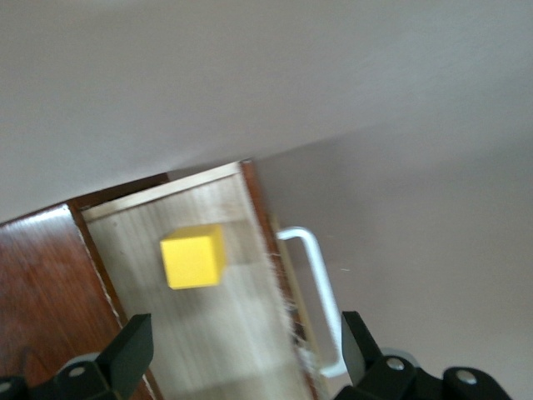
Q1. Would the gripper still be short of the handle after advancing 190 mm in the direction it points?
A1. Yep

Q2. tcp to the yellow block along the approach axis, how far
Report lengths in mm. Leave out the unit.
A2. 112

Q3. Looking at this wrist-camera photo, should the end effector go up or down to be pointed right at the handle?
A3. down

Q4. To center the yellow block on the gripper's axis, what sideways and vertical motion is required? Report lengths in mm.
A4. 52 left, then 2 up

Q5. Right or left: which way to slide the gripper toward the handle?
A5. right

